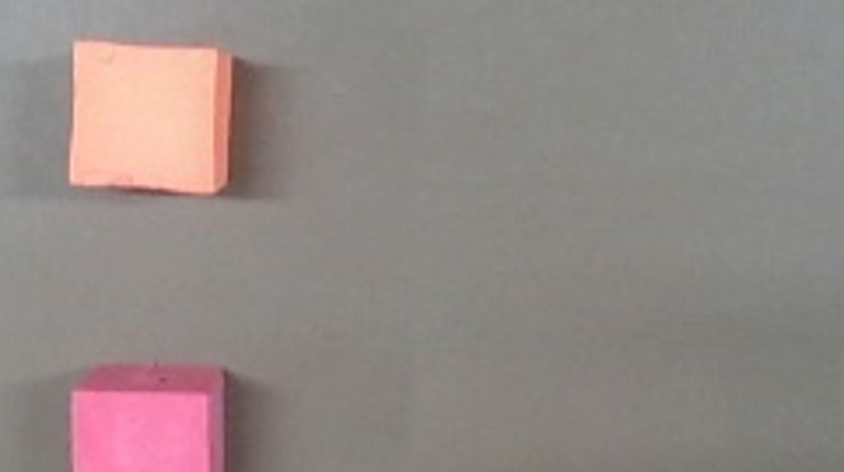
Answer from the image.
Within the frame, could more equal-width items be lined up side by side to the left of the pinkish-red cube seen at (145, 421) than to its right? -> no
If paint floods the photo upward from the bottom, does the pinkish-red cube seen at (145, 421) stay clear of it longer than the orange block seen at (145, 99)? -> no
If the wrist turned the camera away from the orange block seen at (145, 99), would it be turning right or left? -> right
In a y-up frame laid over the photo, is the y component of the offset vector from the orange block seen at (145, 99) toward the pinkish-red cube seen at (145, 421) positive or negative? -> negative
